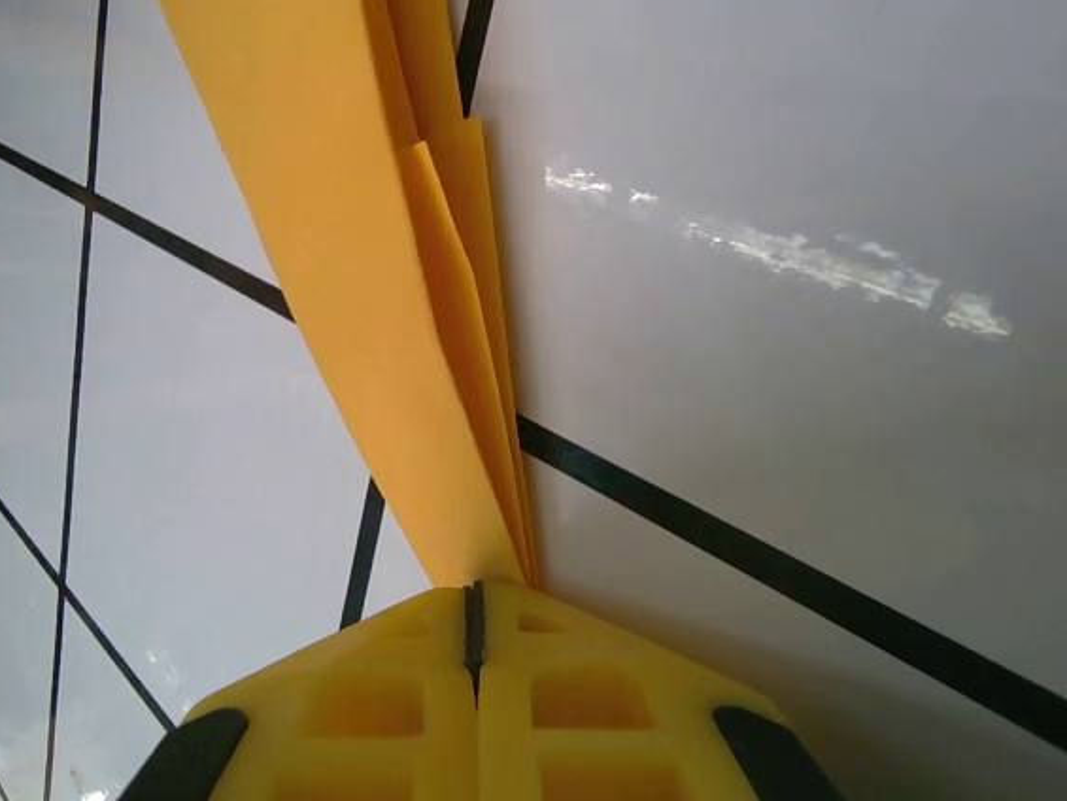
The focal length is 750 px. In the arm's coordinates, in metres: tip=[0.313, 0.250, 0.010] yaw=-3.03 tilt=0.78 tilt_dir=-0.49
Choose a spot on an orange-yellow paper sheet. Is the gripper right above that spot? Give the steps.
Orange-yellow paper sheet: at (331, 91)
Where the gripper would land: (497, 621)
Error right in the picture ≈ -0.016 m
Error up in the picture ≈ 0.067 m
Picture right, in the arm's axes = (cos(yaw), sin(yaw)) = (cos(-3.03), sin(-3.03)) = (-0.994, -0.111)
Picture up, in the arm's axes = (-sin(yaw), cos(yaw)) = (0.111, -0.994)
Move = error right × picture right + error up × picture up = -0.016 × (-0.994, -0.111) + 0.067 × (0.111, -0.994) = (0.023, -0.065) m
New position = tip + move = (0.313, 0.250) + (0.023, -0.065) = (0.336, 0.185) m
Length of the move = √(0.023² + (-0.065)²) = 0.069 m
Lined up (within 0.02 m)? 0.069 ≥ 0.02, so no
